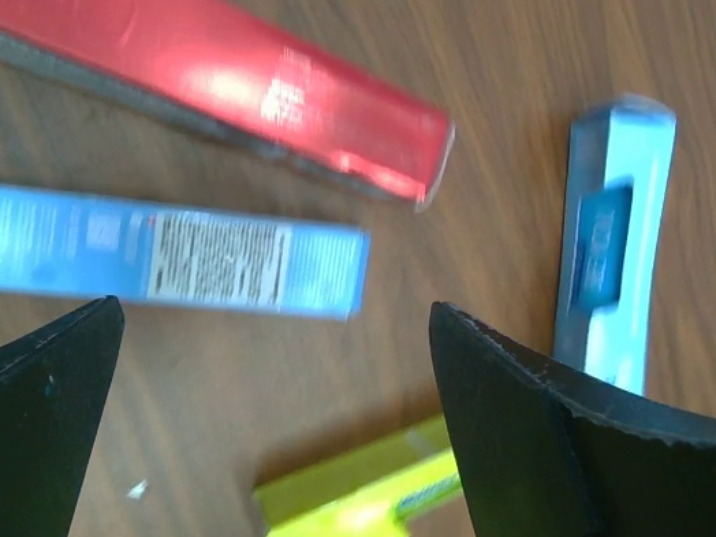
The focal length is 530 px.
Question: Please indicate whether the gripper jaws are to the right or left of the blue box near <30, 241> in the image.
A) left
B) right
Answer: B

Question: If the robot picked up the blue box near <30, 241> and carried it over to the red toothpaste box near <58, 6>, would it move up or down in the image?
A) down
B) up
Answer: B

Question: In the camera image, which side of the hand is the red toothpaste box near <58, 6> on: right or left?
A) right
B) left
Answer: B

